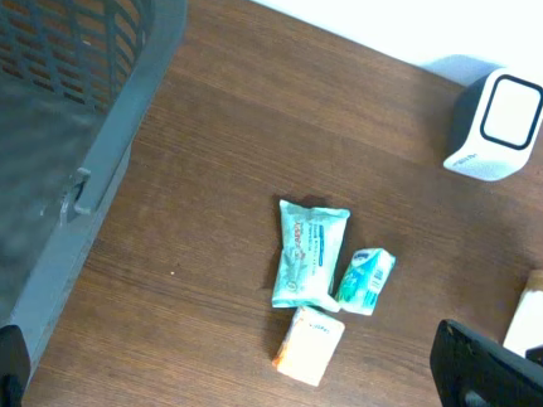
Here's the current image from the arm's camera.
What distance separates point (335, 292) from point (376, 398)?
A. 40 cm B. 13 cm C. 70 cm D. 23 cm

B

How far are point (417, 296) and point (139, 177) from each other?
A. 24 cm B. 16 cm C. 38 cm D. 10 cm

C

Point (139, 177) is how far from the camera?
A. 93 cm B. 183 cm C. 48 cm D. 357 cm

C

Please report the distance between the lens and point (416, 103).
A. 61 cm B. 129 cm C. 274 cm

A

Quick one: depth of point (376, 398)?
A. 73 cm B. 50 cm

B

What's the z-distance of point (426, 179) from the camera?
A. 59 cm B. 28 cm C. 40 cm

A

